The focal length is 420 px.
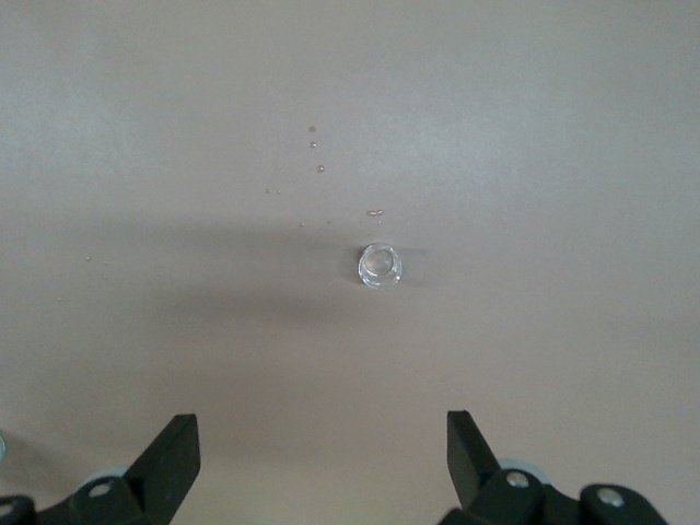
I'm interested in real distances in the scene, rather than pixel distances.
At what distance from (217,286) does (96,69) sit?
30.7cm

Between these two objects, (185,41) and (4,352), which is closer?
(185,41)

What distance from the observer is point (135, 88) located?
1.713 ft

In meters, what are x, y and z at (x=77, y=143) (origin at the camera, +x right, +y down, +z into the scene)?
(-0.353, -0.155, 0.538)

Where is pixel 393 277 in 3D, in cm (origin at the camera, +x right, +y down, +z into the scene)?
(5.3, 1.7, 55.6)

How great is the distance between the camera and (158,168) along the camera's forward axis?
541mm

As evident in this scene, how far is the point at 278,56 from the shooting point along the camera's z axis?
1.675 feet

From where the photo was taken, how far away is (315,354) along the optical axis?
583mm

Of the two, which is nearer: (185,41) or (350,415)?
(185,41)

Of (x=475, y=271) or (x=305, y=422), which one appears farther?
(x=305, y=422)

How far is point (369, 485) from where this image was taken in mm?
619

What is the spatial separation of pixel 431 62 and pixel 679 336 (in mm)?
486

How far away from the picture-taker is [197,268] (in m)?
0.56

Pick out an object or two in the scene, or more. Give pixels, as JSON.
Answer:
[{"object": "tiny clear glass cup", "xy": [381, 267]}]

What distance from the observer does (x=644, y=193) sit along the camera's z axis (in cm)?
52.8

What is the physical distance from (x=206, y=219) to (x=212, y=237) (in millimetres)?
25

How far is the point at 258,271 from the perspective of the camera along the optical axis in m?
0.56

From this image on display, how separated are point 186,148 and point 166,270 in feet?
0.54
